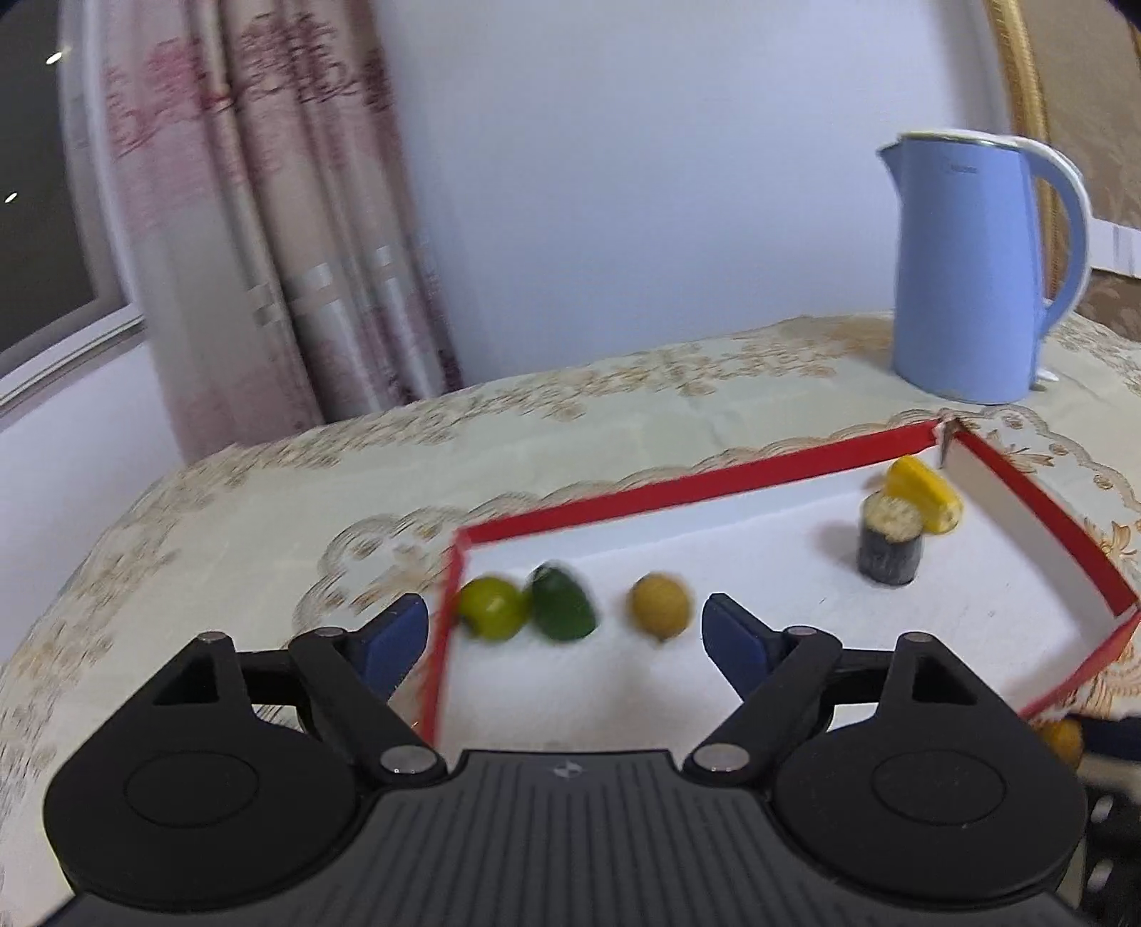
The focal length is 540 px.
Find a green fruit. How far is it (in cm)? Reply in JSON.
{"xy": [560, 606], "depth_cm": 24.2}
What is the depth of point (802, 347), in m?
0.513
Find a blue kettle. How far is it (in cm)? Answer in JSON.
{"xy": [976, 316], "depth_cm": 33.4}
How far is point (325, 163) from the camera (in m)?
0.803
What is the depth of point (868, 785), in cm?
5.0
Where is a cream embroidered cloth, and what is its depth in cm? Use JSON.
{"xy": [271, 542], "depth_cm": 39.2}
